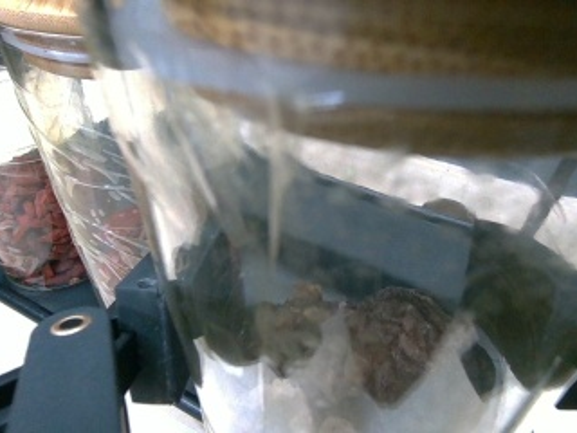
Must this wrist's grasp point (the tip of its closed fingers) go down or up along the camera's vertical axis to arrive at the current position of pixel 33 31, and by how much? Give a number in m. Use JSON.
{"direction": "up", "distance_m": 0.058}

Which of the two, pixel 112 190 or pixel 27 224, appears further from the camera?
pixel 27 224

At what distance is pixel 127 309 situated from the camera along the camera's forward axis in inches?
2.88

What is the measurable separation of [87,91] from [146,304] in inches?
2.85

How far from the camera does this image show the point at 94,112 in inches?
4.69

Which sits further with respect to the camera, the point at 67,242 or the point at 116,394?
the point at 67,242

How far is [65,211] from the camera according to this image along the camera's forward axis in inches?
5.79

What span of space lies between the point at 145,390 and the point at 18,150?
0.15 meters

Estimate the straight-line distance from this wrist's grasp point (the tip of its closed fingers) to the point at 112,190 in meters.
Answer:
0.08

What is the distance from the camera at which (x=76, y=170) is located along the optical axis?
5.15 inches

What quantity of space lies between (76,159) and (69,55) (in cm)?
3.4

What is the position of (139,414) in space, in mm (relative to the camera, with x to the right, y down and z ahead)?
(-70, 94, 190)

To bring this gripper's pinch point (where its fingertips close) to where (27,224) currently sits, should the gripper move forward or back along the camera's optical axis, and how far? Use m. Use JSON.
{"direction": "forward", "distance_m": 0.089}

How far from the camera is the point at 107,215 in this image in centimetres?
13.9

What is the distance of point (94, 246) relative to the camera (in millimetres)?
149

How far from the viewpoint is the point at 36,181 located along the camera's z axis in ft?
0.63

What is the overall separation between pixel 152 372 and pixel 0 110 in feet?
0.50

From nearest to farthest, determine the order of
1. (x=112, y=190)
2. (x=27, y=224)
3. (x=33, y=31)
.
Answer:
(x=33, y=31) < (x=112, y=190) < (x=27, y=224)

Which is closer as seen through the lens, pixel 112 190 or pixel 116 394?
pixel 116 394

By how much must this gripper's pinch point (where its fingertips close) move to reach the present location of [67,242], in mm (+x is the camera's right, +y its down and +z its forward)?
(-132, 7, 103)

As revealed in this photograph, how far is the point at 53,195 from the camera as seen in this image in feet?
0.65

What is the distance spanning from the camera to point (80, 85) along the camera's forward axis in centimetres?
11.1

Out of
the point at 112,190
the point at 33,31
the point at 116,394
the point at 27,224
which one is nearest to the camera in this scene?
the point at 116,394

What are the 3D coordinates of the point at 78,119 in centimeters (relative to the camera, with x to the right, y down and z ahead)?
(-6.3, -2.9, 12.1)

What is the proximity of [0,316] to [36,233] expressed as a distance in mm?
62

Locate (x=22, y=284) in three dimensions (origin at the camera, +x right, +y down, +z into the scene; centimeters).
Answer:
(-14.8, 3.8, 22.6)
